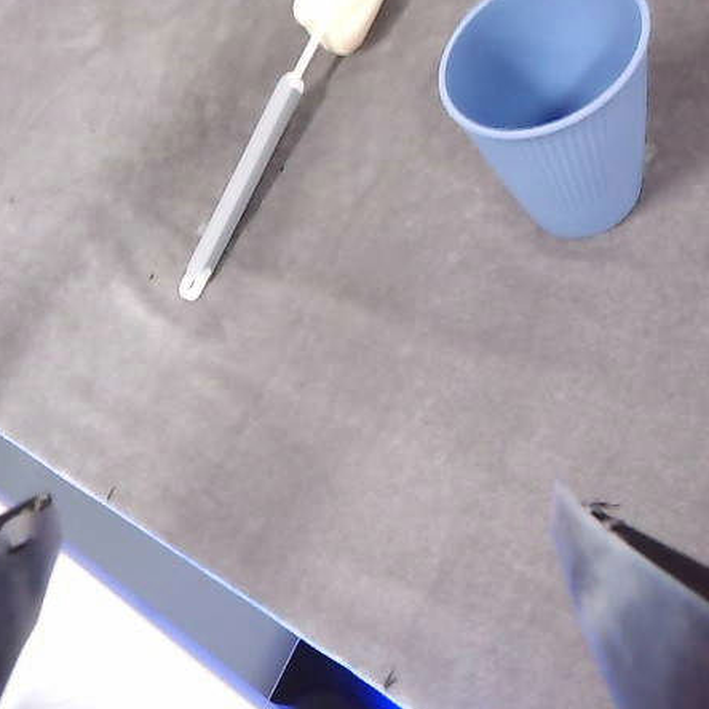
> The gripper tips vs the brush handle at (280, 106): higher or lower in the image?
Lower.
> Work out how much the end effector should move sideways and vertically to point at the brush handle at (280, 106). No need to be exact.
Left: 22 mm, up: 65 mm.
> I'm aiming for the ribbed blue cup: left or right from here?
Right.
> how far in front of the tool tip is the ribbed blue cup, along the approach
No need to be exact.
About 272 mm.
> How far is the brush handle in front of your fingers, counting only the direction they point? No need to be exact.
About 413 mm.
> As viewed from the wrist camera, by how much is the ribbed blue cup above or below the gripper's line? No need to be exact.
Up: 82 mm.
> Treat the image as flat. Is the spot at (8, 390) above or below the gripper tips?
Above.
